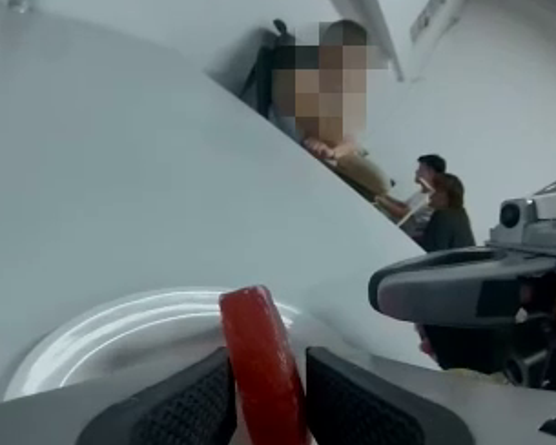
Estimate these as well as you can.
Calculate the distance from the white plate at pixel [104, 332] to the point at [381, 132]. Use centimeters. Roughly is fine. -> I get 301cm.
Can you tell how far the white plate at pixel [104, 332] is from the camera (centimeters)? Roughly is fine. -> 10cm or so.
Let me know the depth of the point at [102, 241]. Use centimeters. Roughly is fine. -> Its depth is about 14cm.
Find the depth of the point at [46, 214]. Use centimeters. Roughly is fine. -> Somewhere near 13cm.
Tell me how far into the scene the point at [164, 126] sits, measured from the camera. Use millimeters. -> The depth is 304mm.
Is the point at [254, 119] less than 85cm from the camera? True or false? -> True
